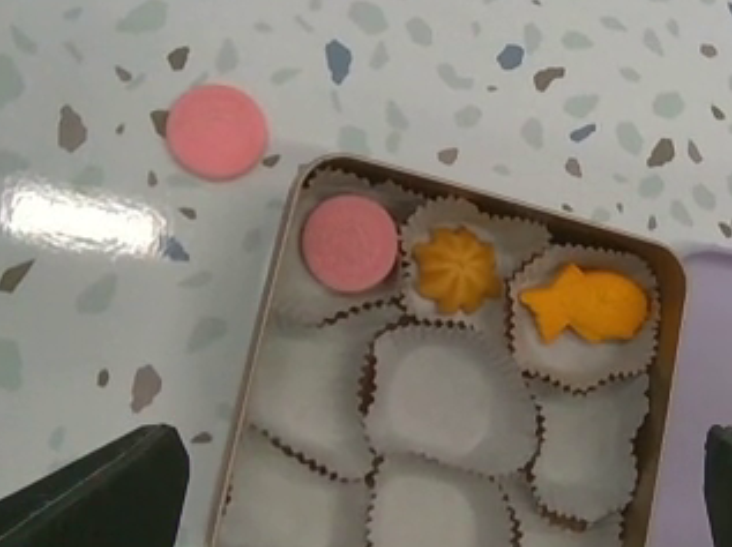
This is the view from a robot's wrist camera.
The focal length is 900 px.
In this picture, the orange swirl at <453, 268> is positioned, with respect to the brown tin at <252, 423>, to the right.
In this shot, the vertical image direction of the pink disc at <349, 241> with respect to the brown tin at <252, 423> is up.
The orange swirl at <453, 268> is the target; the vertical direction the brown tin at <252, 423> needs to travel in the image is up.
